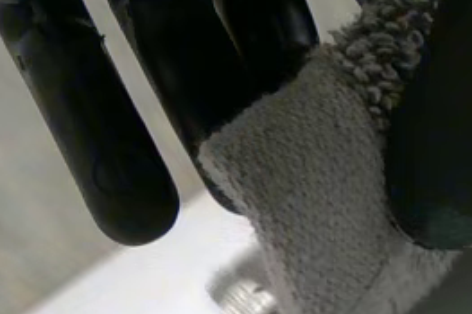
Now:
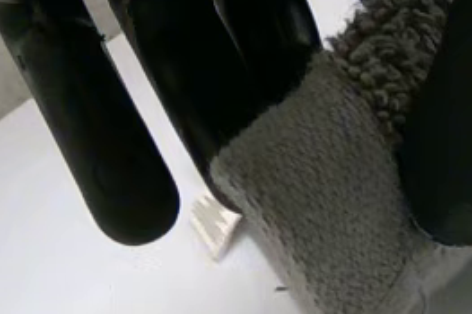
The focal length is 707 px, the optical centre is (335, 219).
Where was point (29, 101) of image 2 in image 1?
hidden
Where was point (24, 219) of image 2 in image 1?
out of view
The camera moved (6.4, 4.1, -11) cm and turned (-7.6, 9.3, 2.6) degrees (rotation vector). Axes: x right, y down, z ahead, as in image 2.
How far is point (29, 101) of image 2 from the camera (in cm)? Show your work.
In image 1: hidden, so can't triangulate
Depth ≈ 68.3 cm
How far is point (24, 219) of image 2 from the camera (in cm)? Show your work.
In image 1: out of view, so can't triangulate
Depth ≈ 48.4 cm
